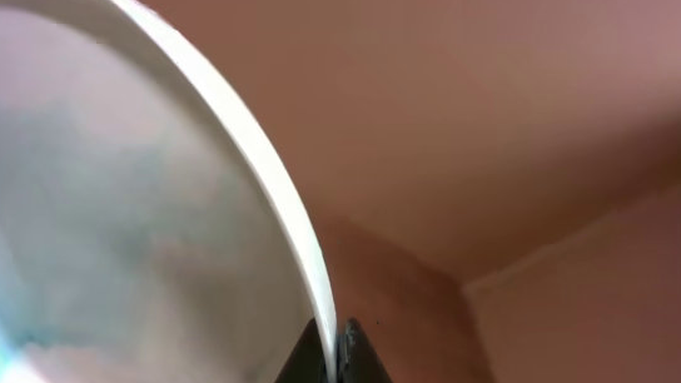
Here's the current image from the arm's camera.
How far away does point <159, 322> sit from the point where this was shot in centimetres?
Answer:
13.1
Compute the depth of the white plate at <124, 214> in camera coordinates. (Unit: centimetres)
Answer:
12.3
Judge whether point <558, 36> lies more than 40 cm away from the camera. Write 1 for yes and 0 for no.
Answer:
1
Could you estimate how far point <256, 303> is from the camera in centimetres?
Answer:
11.7
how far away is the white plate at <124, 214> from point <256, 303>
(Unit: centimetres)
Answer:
4.9
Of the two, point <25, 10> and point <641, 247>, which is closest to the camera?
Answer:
point <25, 10>
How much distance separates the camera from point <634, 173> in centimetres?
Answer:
75.0
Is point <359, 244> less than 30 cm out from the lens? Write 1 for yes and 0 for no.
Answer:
0
